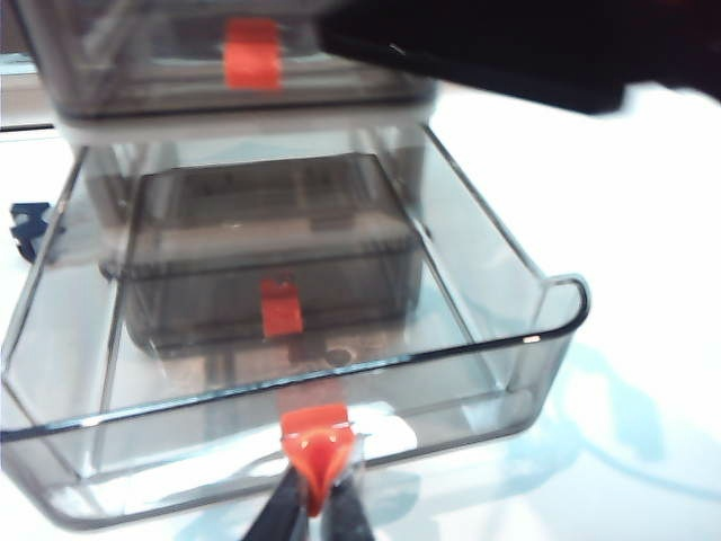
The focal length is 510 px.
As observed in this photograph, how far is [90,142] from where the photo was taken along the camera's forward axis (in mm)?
149

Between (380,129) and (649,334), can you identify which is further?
(649,334)

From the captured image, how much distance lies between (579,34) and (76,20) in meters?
0.123

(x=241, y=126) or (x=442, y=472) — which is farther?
(x=442, y=472)

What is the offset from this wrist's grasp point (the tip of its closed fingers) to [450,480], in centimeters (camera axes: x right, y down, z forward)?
(3.8, 3.8, 9.1)

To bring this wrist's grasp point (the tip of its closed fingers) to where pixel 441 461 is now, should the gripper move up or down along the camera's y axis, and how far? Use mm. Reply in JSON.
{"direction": "down", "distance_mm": 33}

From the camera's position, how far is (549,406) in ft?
0.697

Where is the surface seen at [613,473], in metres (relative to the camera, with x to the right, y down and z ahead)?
(0.090, 0.075, 0.190)

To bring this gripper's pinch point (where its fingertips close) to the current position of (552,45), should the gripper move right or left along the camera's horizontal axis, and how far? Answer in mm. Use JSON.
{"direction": "right", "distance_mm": 52}

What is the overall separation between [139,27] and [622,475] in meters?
0.214

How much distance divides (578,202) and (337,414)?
28.8 centimetres

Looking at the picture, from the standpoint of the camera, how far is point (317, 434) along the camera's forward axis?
0.325 ft

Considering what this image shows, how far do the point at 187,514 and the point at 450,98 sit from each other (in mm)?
415

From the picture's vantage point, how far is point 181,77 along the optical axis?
143 millimetres

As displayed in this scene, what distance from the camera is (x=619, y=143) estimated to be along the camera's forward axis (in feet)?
1.342

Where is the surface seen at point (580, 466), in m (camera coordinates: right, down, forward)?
(0.079, 0.073, 0.192)

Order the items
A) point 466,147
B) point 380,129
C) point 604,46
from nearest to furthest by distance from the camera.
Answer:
point 604,46 → point 380,129 → point 466,147

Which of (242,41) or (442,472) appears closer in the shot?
(242,41)

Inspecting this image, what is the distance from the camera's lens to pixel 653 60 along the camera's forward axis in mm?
103

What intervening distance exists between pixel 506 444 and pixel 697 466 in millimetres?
71

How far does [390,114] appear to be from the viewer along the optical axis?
16.2 cm

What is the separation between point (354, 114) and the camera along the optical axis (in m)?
0.159

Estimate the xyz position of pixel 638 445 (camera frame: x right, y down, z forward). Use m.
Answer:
(0.104, 0.067, 0.199)

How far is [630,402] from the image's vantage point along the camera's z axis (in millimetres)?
214

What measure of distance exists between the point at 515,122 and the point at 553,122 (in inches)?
1.31

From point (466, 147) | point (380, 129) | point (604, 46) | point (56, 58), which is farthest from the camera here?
point (466, 147)

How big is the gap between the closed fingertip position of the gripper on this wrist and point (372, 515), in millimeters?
94
